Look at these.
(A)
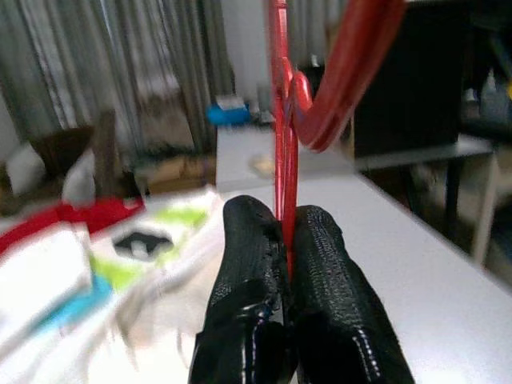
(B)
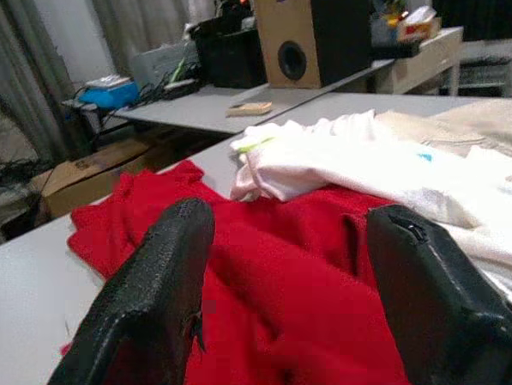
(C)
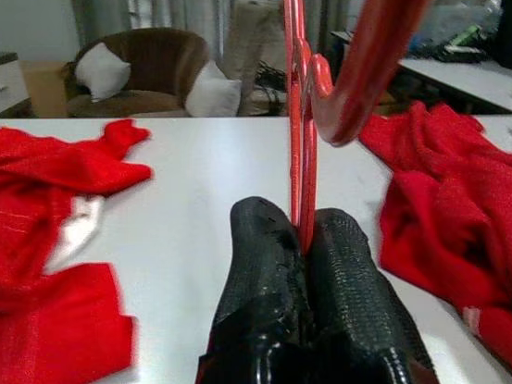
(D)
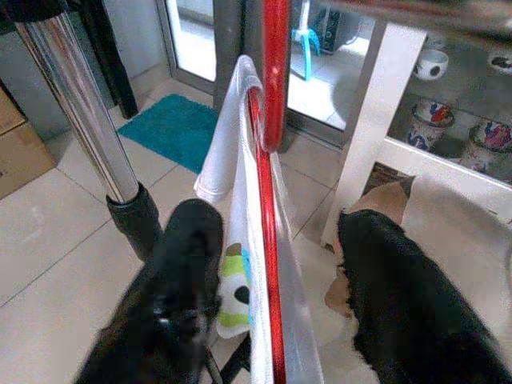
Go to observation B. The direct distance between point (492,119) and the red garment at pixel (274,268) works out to 0.435m.
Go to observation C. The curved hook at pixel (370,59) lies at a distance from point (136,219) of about 0.375m.
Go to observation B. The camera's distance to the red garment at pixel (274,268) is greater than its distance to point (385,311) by 0.133m.
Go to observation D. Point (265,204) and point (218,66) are 1.053m apart.
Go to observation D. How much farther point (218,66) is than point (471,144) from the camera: 0.469m.
